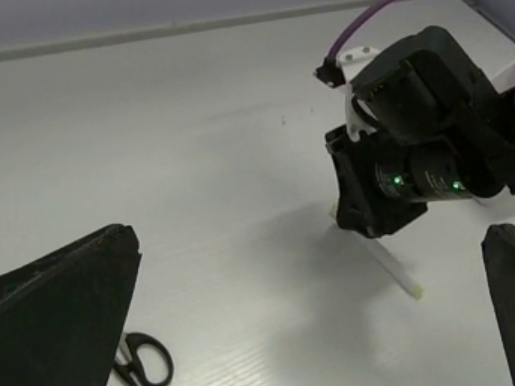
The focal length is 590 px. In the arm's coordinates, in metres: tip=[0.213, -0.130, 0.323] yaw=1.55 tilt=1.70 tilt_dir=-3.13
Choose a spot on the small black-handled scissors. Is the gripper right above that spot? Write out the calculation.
Small black-handled scissors: pixel (128, 368)
Spot straight below the gripper: below the image
Offset right in the image ~ -0.078 m
Offset up in the image ~ 0.114 m
Image right, in the arm's axes = (cos(yaw), sin(yaw)) = (cos(1.55), sin(1.55)) = (0.021, 1.000)
Image up, in the arm's axes = (-sin(yaw), cos(yaw)) = (-1.000, 0.021)
Move = offset right * image right + offset up * image up = -0.078 * (0.021, 1.000) + 0.114 * (-1.000, 0.021) = (-0.116, -0.076) m
Goal = tip + move = (0.213, -0.130) + (-0.116, -0.076) = (0.097, -0.206) m
Distance to move = sqrt((-0.116)**2 + (-0.076)**2) = 0.139 m
Lined up (within 0.02 m)? 0.139 >= 0.02, so no
